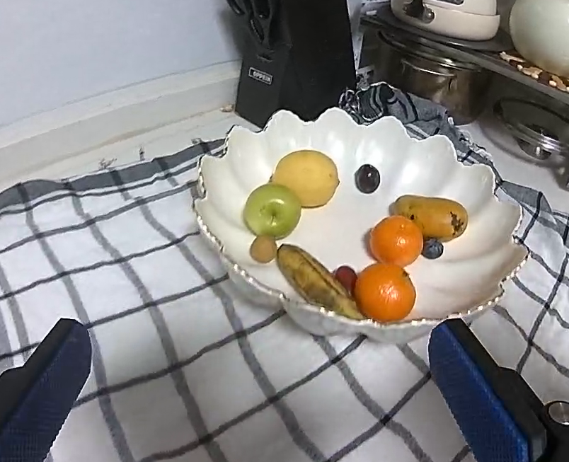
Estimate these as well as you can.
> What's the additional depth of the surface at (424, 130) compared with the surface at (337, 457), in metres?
0.323
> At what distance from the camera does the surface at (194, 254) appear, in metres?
0.379
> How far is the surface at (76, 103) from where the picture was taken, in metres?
0.468
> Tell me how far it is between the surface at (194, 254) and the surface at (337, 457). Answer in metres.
0.212
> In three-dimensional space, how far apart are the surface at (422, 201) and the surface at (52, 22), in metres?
0.432
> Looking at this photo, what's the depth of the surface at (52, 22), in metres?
0.390
